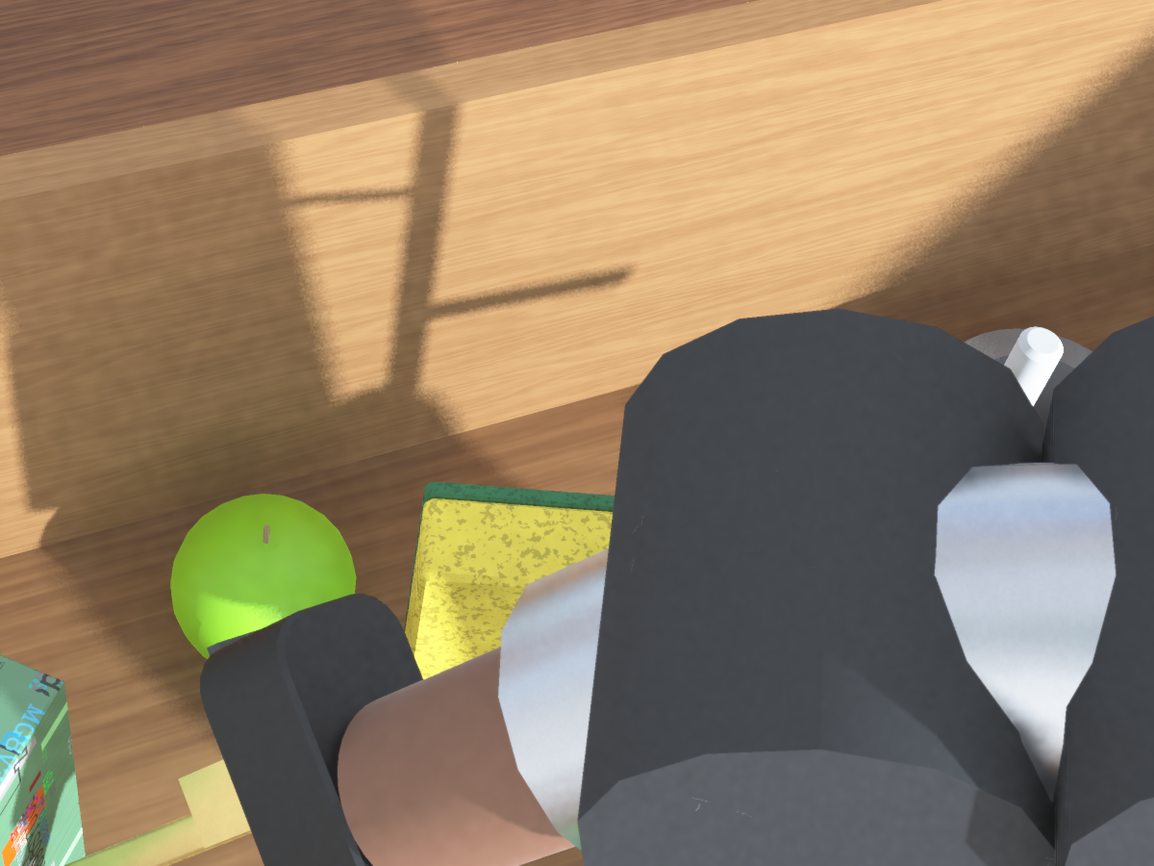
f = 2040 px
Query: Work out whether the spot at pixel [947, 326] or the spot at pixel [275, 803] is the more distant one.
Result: the spot at pixel [947, 326]
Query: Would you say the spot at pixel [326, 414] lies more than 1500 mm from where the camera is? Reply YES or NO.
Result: NO
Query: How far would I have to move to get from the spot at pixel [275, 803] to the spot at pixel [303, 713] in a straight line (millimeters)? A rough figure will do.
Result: 30 mm
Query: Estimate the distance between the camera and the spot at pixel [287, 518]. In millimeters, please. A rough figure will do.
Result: 839 mm
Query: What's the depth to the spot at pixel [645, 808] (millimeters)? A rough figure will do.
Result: 451 mm
